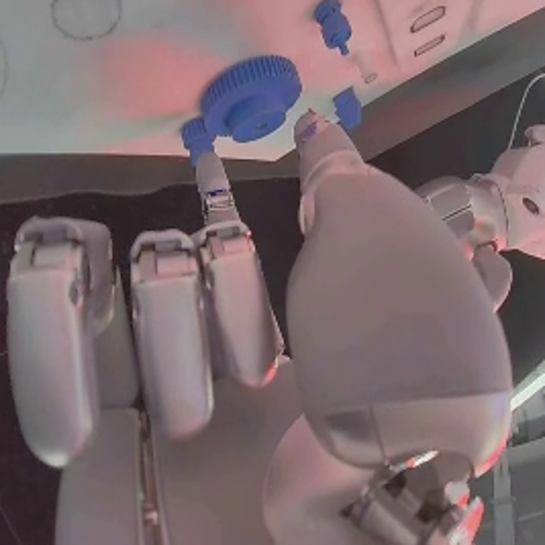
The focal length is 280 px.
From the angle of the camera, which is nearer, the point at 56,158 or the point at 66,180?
the point at 56,158

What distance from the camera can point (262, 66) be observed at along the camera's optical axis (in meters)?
0.12

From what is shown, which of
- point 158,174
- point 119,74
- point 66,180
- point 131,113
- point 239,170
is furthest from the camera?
point 239,170

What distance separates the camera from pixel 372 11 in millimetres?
111

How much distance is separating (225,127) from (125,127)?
60mm

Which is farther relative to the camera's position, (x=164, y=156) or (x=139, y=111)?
(x=164, y=156)

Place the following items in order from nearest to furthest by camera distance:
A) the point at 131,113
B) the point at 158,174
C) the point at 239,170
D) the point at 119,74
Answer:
the point at 119,74
the point at 131,113
the point at 158,174
the point at 239,170

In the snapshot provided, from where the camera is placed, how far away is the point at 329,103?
0.22 metres

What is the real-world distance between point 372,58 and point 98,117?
178 millimetres

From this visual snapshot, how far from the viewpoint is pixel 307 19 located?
0.11 metres

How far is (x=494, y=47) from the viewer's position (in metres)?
0.19

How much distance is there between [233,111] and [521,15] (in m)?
0.26

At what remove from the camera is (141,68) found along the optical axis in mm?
99

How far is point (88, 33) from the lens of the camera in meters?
0.07

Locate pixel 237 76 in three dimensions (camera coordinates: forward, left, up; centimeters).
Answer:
(12.4, 1.9, 7.9)

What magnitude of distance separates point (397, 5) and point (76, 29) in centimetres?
14.3

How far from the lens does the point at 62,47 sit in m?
0.07

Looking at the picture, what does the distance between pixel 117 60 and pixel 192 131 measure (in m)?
0.07

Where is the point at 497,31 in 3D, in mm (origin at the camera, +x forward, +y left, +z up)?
(155, -207, 166)

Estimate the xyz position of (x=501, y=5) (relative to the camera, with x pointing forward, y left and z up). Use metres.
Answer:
(0.111, -0.164, 0.144)

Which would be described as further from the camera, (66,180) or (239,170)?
(239,170)

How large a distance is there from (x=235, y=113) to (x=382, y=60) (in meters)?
0.12

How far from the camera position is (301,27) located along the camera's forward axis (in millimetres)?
111
